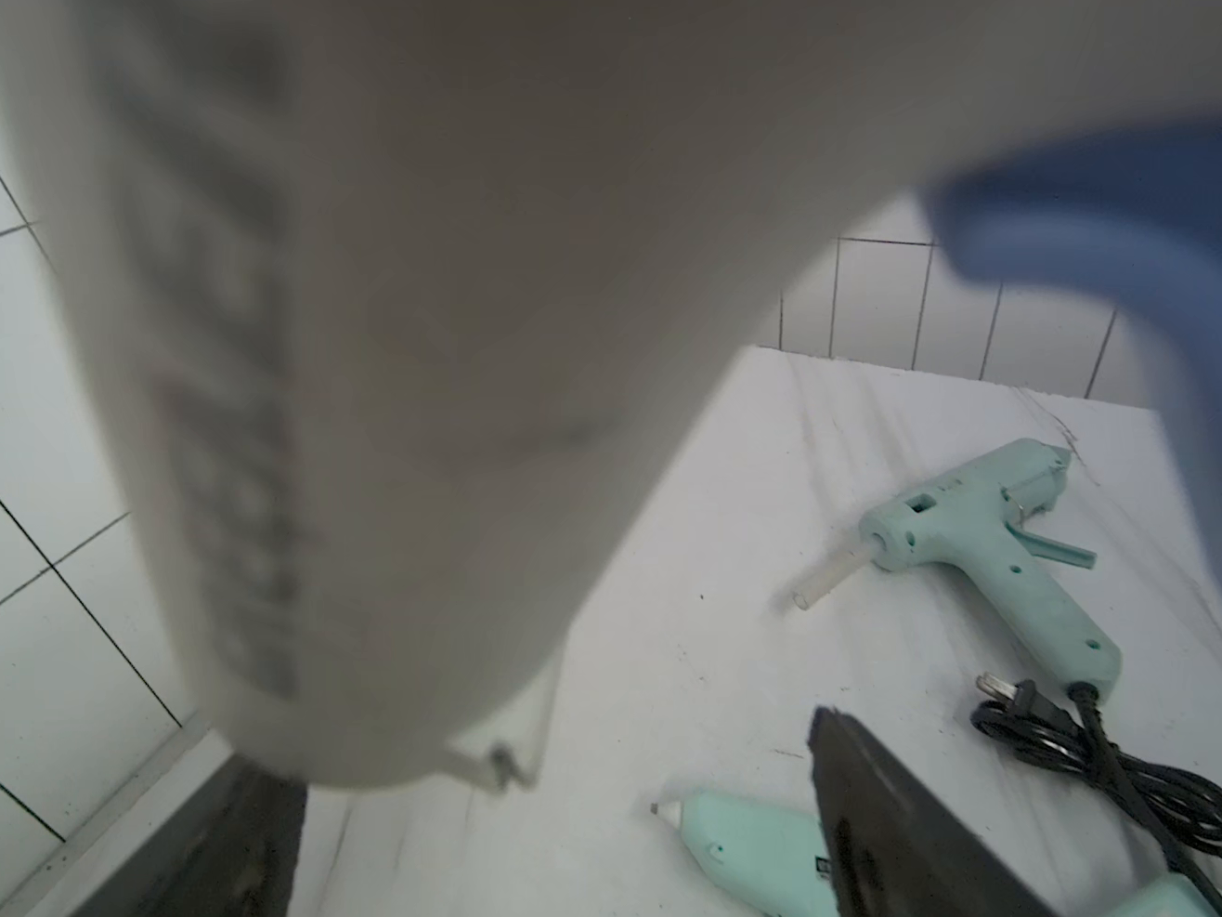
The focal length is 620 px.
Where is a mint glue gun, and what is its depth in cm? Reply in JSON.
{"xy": [754, 844], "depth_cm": 29.0}
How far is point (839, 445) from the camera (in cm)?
49.7
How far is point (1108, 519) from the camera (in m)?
0.410
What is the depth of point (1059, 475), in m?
0.411
